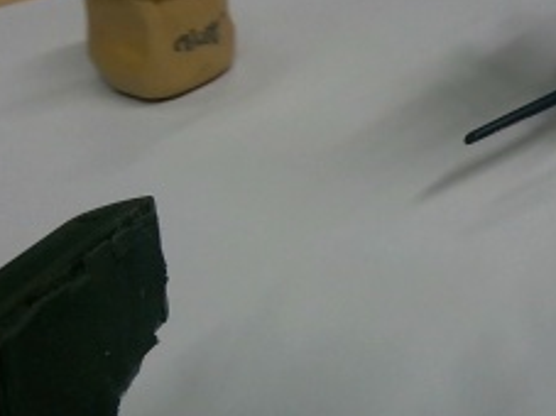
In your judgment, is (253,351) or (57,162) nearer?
(253,351)

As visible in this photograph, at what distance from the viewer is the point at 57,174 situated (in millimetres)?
279

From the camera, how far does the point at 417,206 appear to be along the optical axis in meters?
0.253

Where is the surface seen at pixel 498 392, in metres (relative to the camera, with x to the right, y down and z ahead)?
(0.078, 0.067, 0.180)

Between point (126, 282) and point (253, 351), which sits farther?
point (253, 351)

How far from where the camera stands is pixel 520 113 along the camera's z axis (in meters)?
0.254

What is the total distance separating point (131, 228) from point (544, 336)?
0.574ft

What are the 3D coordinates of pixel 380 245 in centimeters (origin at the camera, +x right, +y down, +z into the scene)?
(4.6, 1.7, 23.5)

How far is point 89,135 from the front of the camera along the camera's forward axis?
0.302 m

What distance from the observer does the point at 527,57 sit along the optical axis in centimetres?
36.4

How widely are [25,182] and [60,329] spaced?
0.228 meters

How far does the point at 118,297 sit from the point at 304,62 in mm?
301

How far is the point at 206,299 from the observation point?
0.219 metres

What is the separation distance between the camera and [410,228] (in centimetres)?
24.2

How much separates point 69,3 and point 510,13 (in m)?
0.348

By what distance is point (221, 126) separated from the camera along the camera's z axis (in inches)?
12.05

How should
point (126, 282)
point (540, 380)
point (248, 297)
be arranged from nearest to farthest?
point (126, 282)
point (540, 380)
point (248, 297)
